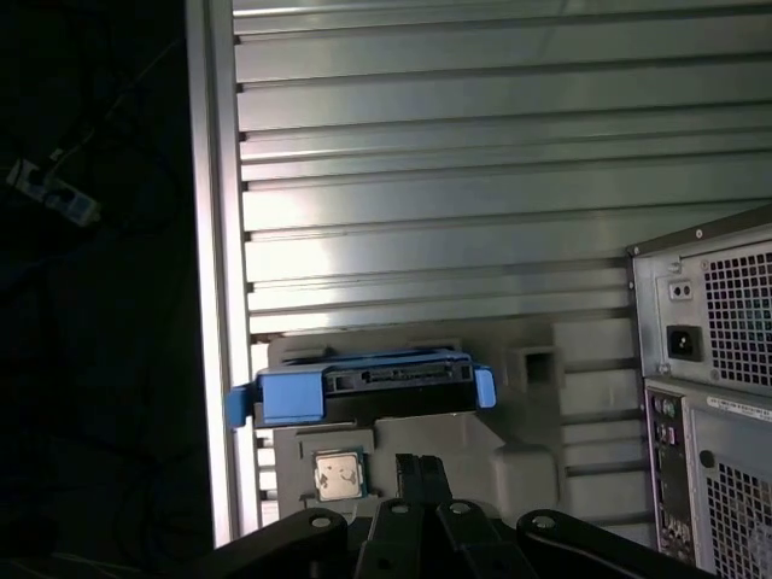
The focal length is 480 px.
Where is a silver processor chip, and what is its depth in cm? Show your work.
Location: (339, 474)
Edges: (313, 477), (366, 471)
Span in pixels = √((366 - 313)² + (477 - 471)²) = 53 px
Real span ≈ 3.8 cm
Depth = focal length · real span / span in pixels = 480 · 3.8 / 53 = 34.4 cm
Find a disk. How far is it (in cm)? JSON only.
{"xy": [363, 389], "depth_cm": 21.3}
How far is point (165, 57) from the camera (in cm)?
122.1
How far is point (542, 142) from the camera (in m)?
0.379
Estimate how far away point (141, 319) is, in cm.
117.9
